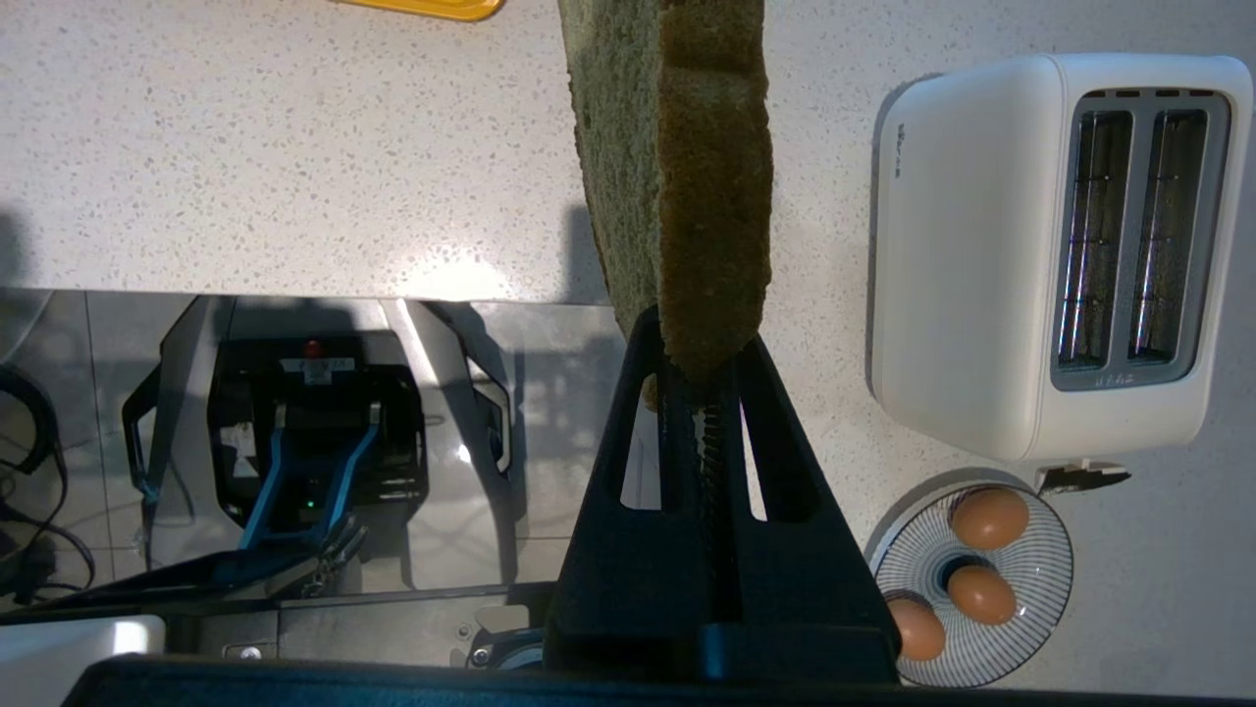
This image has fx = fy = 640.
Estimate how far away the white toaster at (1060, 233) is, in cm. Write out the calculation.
True span ≈ 20.5 cm
Edge pixels: (1055, 463), (1065, 54)
Span in pixels = √((1065 − 1055)² + (463 − 54)²) = 409 px
Distance from the camera = focal length × true span / span in pixels = 640 × 20.5 / 409 = 32.1 cm
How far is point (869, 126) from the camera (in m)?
0.45
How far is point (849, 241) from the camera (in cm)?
46.0
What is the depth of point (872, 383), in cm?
46.6
